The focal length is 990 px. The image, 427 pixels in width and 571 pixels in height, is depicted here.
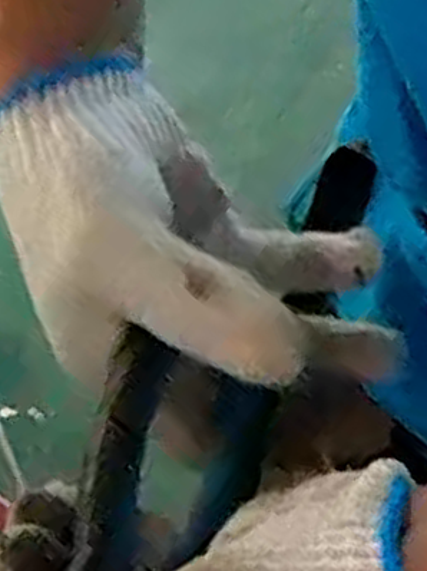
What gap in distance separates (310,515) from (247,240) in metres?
0.136

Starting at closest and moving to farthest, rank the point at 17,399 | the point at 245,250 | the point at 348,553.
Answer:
the point at 348,553, the point at 245,250, the point at 17,399

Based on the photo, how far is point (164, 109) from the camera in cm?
34.1

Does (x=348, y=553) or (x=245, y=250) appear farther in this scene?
(x=245, y=250)

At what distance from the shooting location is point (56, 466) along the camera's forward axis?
1.466 m

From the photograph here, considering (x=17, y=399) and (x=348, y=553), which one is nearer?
(x=348, y=553)

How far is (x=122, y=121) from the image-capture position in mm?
325

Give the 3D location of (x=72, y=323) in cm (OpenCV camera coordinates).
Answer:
(-4.3, 1.2, 30.4)

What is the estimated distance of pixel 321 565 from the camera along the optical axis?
0.227 meters

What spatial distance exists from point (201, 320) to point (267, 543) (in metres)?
0.071

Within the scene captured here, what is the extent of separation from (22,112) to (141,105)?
0.043m

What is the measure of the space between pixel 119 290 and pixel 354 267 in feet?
0.302

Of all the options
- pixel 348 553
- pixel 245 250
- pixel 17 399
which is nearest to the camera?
pixel 348 553

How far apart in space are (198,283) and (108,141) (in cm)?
6.4

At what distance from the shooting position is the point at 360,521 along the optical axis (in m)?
0.236

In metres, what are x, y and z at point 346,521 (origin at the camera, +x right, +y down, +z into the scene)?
(0.031, 0.056, 0.238)

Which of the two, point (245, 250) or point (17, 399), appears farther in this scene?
point (17, 399)

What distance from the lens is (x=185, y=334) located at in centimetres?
29.1

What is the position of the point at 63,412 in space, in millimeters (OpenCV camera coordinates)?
(-231, 195, 1528)

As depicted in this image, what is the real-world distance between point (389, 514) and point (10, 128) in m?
0.167

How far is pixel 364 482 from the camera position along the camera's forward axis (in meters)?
0.253

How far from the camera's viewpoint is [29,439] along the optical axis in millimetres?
1497

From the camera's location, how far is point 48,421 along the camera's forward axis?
1.519m
